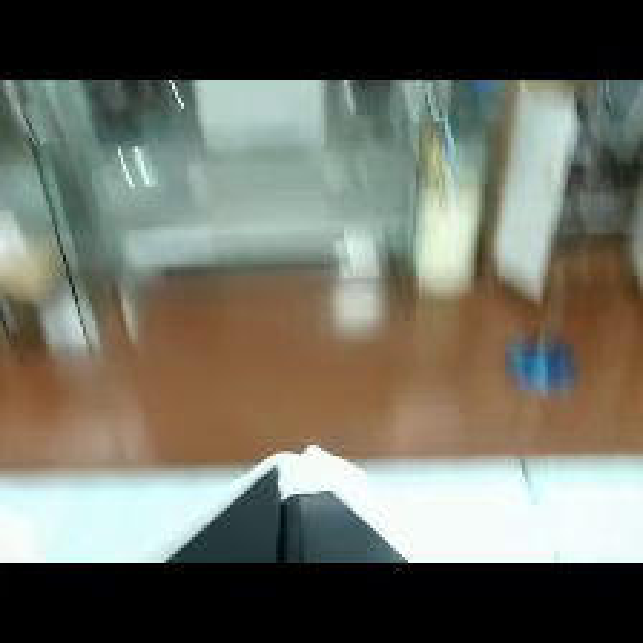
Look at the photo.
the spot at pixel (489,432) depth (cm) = 102.0
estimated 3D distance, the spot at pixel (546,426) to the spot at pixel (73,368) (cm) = 81.6
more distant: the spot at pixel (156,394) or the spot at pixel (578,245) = spot at pixel (578,245)
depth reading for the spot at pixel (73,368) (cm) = 120.1
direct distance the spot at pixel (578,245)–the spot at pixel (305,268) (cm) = 61.6
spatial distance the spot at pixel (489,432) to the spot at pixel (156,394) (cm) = 55.0
